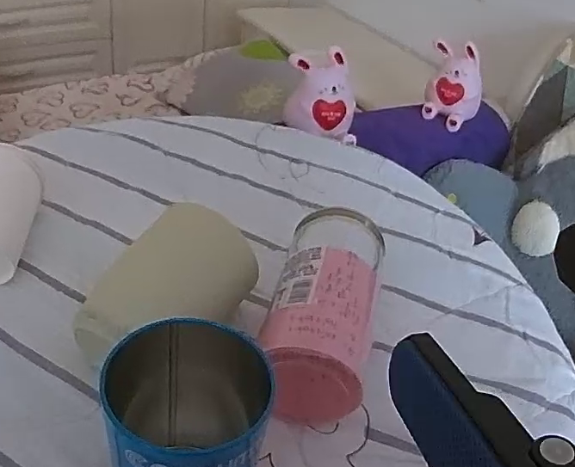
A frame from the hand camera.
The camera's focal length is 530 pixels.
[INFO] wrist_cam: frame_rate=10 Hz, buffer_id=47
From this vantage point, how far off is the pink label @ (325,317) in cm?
Its depth is about 28.3 centimeters.
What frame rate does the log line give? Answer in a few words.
10 Hz
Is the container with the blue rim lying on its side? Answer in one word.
No
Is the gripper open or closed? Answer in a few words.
It can't be told from this view.
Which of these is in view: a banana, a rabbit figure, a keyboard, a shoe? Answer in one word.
Rabbit
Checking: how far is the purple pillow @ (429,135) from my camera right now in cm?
Roughly 94.7 centimeters from the viewpoint.
